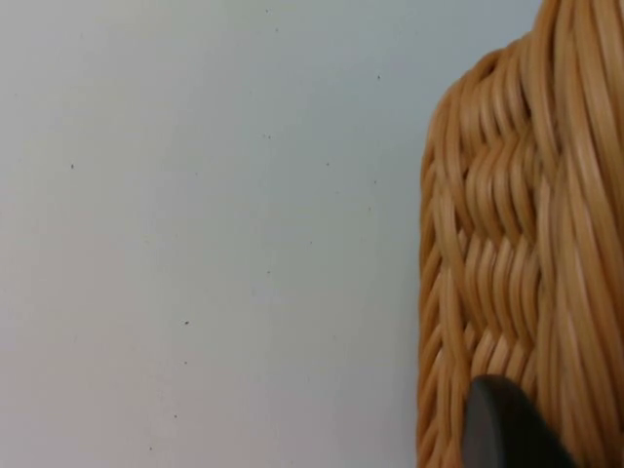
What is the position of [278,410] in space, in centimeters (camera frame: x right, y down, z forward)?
(-1.5, 6.7, 24.0)

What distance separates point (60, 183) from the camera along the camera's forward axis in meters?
0.21

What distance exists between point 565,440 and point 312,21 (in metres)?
0.23

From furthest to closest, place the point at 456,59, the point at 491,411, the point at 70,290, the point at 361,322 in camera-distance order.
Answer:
the point at 456,59 → the point at 361,322 → the point at 70,290 → the point at 491,411

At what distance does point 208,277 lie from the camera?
9.32 inches

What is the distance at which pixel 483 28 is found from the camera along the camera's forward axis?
1.186 ft

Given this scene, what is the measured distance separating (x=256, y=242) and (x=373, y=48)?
129 millimetres

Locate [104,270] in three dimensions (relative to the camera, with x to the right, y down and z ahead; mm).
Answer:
(-76, 9, 217)

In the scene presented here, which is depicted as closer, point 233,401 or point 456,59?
point 233,401

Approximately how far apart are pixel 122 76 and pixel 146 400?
0.12 meters

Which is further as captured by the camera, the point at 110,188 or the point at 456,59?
the point at 456,59

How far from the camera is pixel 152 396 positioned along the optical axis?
0.708 ft

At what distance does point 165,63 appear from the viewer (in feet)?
0.81

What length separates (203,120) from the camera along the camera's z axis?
9.88 inches

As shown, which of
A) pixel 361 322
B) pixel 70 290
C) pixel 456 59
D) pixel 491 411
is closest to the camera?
pixel 491 411

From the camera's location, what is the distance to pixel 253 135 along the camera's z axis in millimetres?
262

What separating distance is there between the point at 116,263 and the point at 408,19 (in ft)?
0.69

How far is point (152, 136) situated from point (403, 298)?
136 mm

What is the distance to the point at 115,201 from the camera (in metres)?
0.22

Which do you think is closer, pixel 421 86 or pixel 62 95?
pixel 62 95

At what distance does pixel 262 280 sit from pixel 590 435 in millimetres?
158

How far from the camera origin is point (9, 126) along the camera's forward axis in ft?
0.69

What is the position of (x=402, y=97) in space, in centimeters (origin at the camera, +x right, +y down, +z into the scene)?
(4.5, -7.8, 31.5)
